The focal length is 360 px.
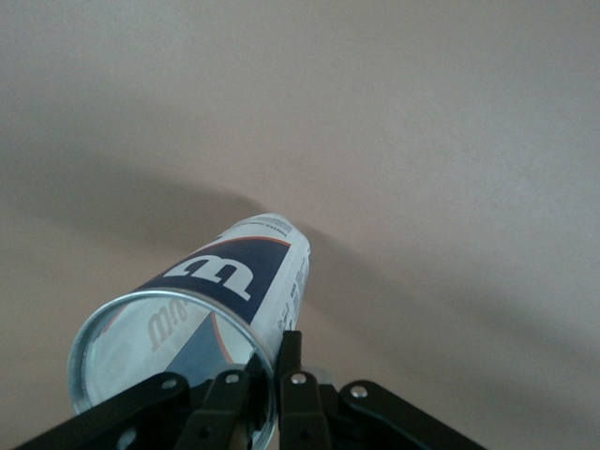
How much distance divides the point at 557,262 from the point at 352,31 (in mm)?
321

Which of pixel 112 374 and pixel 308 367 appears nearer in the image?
pixel 112 374

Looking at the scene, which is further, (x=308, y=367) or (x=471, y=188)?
(x=308, y=367)

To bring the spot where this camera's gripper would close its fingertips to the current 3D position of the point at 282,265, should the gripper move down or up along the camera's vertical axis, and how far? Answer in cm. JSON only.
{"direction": "up", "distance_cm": 4.3}

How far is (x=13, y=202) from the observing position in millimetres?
375

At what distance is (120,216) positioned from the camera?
37.8 cm

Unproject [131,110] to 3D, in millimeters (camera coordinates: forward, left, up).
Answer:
(351, 167, 116)

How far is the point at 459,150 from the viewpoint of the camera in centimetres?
35.9

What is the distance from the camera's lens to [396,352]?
1.364 ft

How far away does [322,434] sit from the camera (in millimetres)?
86

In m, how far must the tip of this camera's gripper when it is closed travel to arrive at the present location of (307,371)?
0.044

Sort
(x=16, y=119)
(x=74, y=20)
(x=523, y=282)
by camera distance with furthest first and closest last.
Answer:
(x=523, y=282), (x=16, y=119), (x=74, y=20)

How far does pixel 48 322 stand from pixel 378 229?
1.260 ft

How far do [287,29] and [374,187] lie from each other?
0.556 ft

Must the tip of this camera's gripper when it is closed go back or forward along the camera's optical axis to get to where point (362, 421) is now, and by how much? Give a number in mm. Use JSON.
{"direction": "back", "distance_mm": 61}

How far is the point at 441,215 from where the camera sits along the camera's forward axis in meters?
0.375

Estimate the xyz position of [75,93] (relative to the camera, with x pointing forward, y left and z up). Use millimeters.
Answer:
(347, 220, 131)

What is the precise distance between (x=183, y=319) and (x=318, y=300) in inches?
9.14

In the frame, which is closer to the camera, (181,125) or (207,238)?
(181,125)

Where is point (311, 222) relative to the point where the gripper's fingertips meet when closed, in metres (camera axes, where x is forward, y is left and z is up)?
(0.214, -0.019, 0.069)

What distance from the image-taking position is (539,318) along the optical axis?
404 millimetres

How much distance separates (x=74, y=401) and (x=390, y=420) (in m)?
0.122

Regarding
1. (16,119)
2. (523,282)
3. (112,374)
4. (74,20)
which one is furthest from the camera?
(523,282)

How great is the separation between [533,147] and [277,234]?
29.1 cm

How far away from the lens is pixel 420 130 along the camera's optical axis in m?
0.354

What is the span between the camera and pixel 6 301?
0.403 m

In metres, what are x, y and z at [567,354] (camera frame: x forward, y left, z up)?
(0.415, -0.305, -0.145)
